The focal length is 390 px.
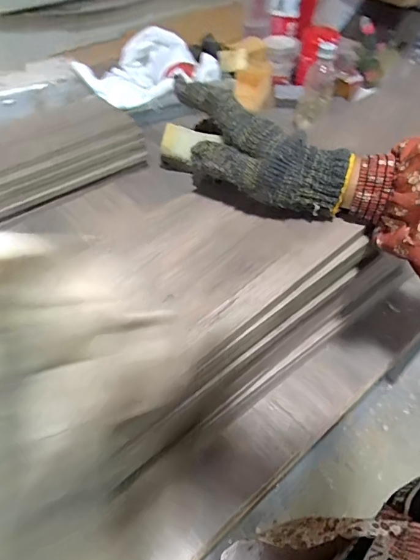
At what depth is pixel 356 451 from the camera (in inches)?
47.24

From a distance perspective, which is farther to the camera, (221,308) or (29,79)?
(29,79)

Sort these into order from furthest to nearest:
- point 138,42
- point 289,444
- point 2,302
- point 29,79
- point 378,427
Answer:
point 378,427, point 138,42, point 29,79, point 289,444, point 2,302

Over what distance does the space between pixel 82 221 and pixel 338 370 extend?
470 millimetres

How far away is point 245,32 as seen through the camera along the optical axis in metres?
1.300

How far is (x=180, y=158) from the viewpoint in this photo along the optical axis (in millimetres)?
328

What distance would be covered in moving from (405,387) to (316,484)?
0.466m

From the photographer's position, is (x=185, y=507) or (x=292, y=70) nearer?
(x=185, y=507)

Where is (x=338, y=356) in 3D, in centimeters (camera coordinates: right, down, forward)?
(15.9, 9.4, 47.8)

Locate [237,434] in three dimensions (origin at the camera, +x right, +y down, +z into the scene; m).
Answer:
(0.030, 0.164, 0.414)

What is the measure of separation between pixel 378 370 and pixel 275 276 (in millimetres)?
267

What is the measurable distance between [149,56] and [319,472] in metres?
1.275

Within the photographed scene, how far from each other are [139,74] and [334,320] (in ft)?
2.877

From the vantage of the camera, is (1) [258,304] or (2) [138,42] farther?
(2) [138,42]

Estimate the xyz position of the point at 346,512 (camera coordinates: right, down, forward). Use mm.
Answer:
(398, 678, 1133)

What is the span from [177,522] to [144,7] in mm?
1470

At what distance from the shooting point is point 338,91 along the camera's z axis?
0.974m

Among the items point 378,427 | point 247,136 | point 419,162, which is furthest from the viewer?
point 378,427

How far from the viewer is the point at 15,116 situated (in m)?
0.797

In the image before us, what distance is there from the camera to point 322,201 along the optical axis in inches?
12.18

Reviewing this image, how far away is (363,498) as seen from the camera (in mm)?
1149

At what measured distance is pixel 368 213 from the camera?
315mm

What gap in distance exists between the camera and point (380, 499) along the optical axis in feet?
3.786
